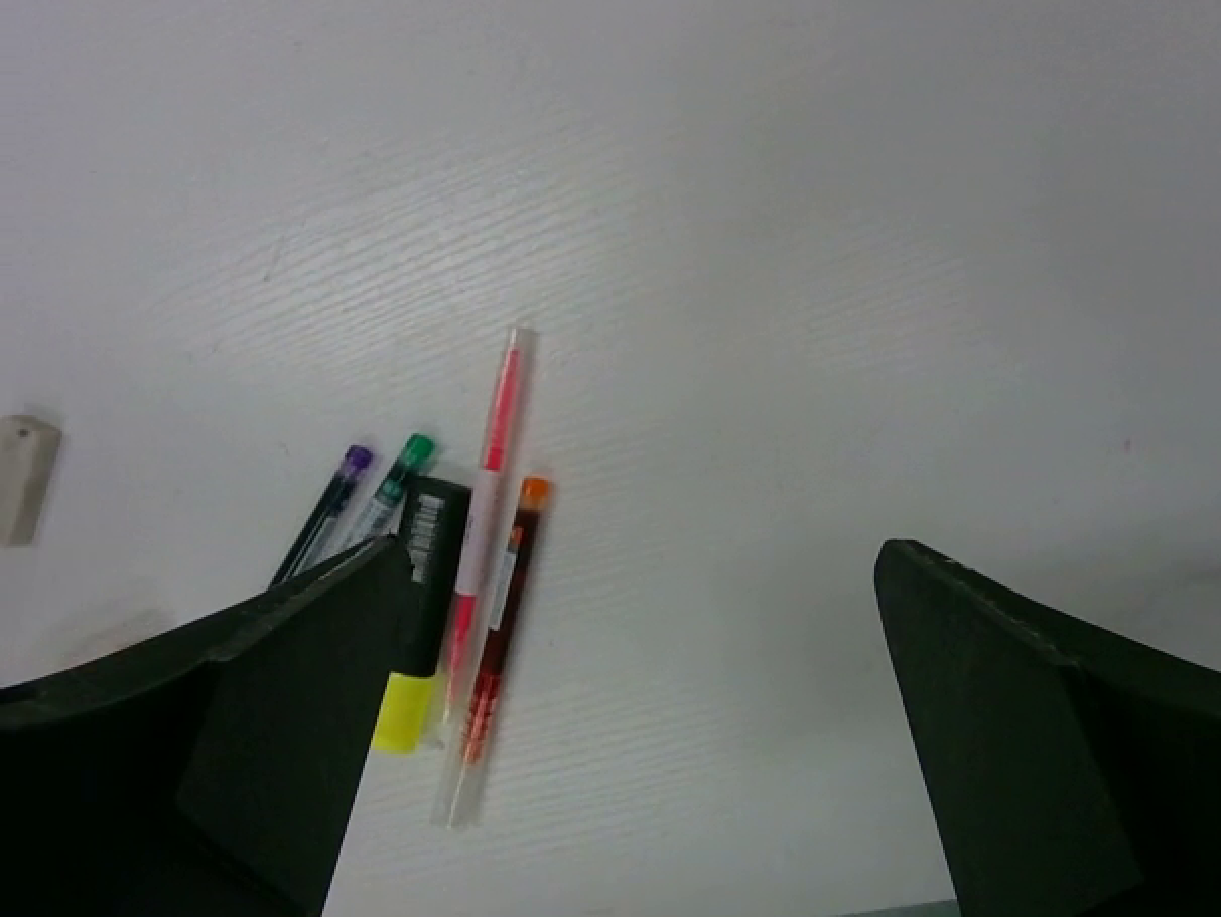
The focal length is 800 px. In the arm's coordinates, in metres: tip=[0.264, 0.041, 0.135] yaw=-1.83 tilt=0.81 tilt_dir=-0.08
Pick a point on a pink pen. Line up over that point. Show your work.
Pink pen: pixel (482, 504)
Spot straight below the gripper: (715, 479)
Offset right in the picture ≈ -0.085 m
Offset up in the picture ≈ -0.009 m
Picture right, in the arm's axes = (cos(yaw), sin(yaw)) = (cos(-1.83), sin(-1.83)) = (-0.256, -0.967)
Picture up, in the arm's axes = (-sin(yaw), cos(yaw)) = (0.967, -0.256)
Move = offset right × picture right + offset up × picture up = -0.085 × (-0.256, -0.967) + (-0.009) × (0.967, -0.256) = (0.013, 0.084) m
New position = tip + move = (0.264, 0.041) + (0.013, 0.084) = (0.277, 0.125) m
Length of the move = √(0.013² + 0.084²) = 0.085 m
Lined up already (within 0.02 m)? 0.085 ≥ 0.02, so no
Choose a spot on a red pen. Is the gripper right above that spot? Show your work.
Red pen: pixel (502, 609)
Spot straight below the gripper: (715, 479)
Offset right in the picture ≈ -0.077 m
Offset up in the picture ≈ -0.047 m
Picture right, in the arm's axes = (cos(yaw), sin(yaw)) = (cos(-1.83), sin(-1.83)) = (-0.256, -0.967)
Picture up, in the arm's axes = (-sin(yaw), cos(yaw)) = (0.967, -0.256)
Move = offset right × picture right + offset up × picture up = -0.077 × (-0.256, -0.967) + (-0.047) × (0.967, -0.256) = (-0.026, 0.086) m
New position = tip + move = (0.264, 0.041) + (-0.026, 0.086) = (0.238, 0.127) m
Length of the move = √((-0.026)² + 0.086²) = 0.090 m
Lined up (within 0.02 m)? 0.090 ≥ 0.02, so no
